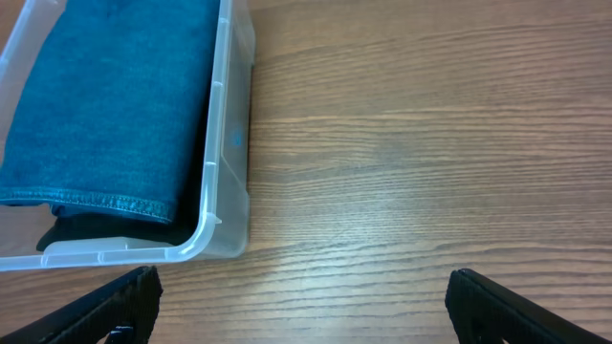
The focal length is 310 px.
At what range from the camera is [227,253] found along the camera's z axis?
316 mm

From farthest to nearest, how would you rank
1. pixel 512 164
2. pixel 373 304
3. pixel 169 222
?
pixel 512 164
pixel 373 304
pixel 169 222

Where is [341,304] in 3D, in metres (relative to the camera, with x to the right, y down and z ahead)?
(0.040, 0.137, 0.317)

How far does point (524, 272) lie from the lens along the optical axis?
299 millimetres

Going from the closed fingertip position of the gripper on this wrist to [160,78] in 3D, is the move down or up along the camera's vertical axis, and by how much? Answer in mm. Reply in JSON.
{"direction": "up", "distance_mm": 123}

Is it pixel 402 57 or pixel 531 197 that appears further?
pixel 402 57

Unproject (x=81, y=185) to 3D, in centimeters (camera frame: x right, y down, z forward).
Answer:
(-19.3, 1.3, 26.8)

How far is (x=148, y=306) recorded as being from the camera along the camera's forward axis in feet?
0.294

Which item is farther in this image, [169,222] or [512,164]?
[512,164]

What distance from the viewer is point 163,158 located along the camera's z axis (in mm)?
278

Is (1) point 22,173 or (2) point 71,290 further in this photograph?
(2) point 71,290

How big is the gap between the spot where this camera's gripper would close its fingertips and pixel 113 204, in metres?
0.232

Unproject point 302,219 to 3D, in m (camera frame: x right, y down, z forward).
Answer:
(-0.001, 0.056, 0.359)

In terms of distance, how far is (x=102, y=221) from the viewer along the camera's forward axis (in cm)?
32.3

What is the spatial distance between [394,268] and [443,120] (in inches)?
7.37

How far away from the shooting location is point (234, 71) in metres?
0.365

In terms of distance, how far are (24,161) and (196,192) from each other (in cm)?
16.0

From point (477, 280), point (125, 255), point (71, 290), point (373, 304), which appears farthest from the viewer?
point (71, 290)

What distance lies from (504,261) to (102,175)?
386 mm

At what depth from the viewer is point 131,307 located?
8.0 centimetres

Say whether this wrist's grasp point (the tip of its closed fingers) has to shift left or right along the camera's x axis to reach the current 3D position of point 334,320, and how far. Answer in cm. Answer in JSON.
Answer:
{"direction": "right", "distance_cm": 3.2}

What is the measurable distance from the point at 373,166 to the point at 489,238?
0.141 m

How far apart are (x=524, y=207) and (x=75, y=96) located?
18.66 inches

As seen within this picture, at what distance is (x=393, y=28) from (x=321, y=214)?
11.46 inches

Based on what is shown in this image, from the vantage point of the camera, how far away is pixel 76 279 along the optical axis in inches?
14.91

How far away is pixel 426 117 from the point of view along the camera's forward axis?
381 millimetres

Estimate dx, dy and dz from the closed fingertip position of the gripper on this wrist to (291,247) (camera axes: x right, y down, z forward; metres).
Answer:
(-0.013, 0.052, 0.254)
